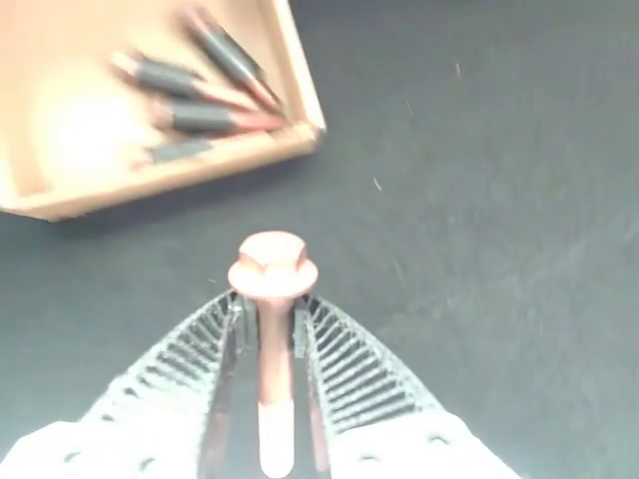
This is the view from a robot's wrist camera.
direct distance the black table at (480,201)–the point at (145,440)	24 centimeters
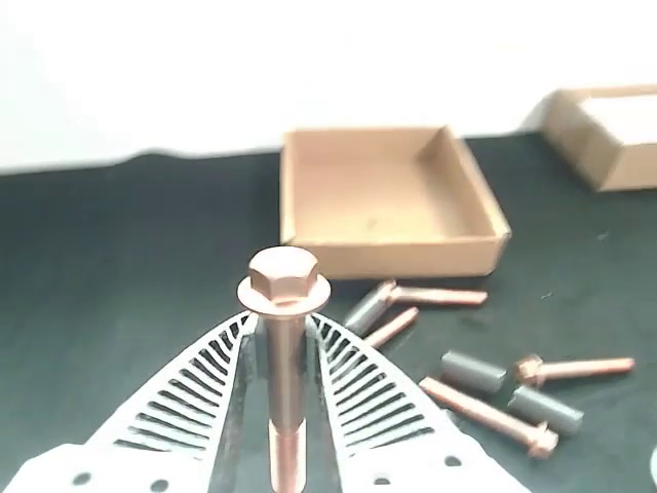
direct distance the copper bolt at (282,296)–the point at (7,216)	39 centimeters
